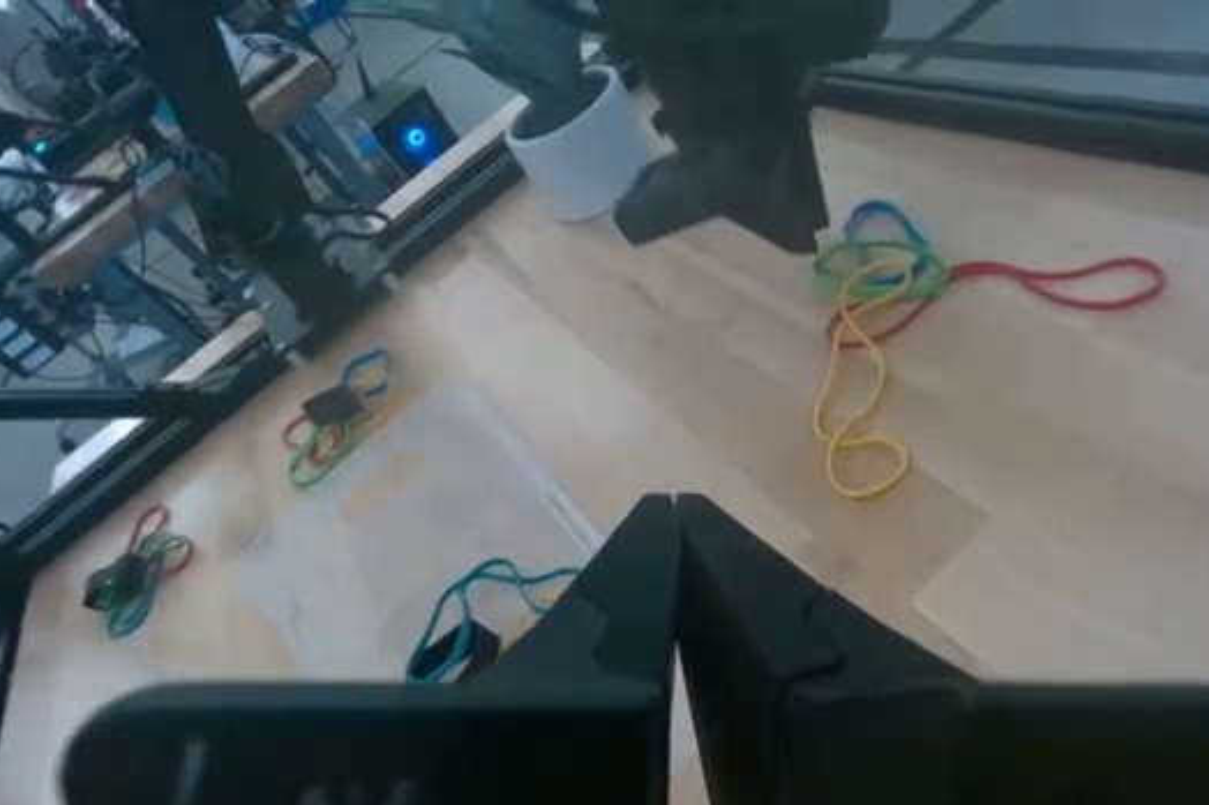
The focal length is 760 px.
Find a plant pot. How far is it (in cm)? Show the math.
Location: (580, 160)
Opposite edges: (531, 181), (638, 113)
Apparent size = sqrt((638 - 531)^2 + (181 - 113)^2) = 127 px
Actual size ≈ 9.6 cm
Depth = focal length * actual size / apparent size = 760 * 9.6 / 127 = 57.4 cm
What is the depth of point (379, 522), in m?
0.462
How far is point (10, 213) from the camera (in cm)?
194.4
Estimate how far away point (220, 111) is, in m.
0.532
